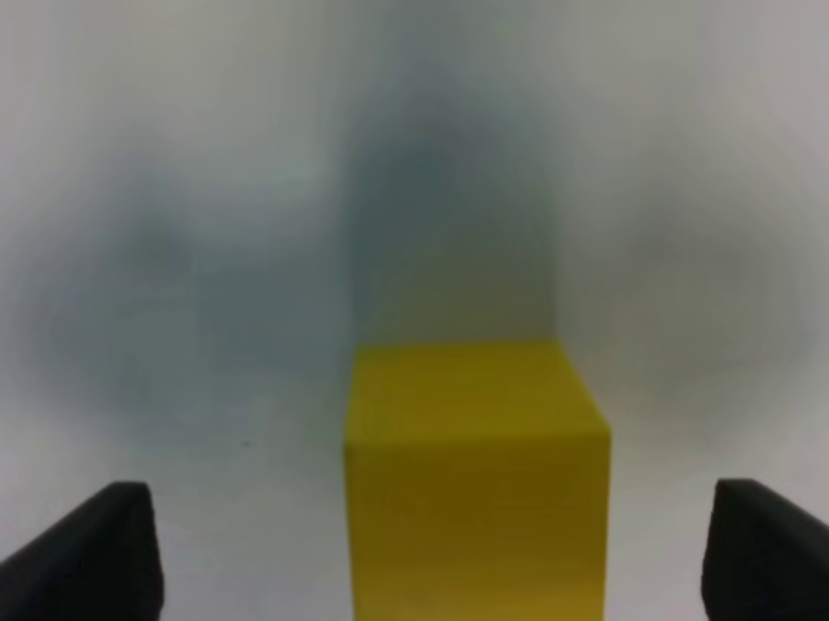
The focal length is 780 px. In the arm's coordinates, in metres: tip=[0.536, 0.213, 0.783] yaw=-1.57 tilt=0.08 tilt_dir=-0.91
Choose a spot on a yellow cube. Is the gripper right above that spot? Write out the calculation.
Yellow cube: at (478, 480)
Where the gripper would land: (443, 506)
Offset right in the picture ≈ 0.005 m
Offset up in the picture ≈ 0.009 m
Picture right, in the arm's axes = (cos(yaw), sin(yaw)) = (cos(-1.57), sin(-1.57)) = (0.001, -1.000)
Picture up, in the arm's axes = (-sin(yaw), cos(yaw)) = (1.000, 0.001)
Move = offset right * picture right + offset up * picture up = 0.005 * (0.001, -1.000) + 0.009 * (1.000, 0.001) = (0.009, -0.005) m
Target = tip + move = (0.536, 0.213) + (0.009, -0.005) = (0.545, 0.208) m
Distance to move = sqrt(0.009^2 + (-0.005)^2) = 0.010 m
Lined up (within 0.02 m)? 0.010 < 0.02, so yes
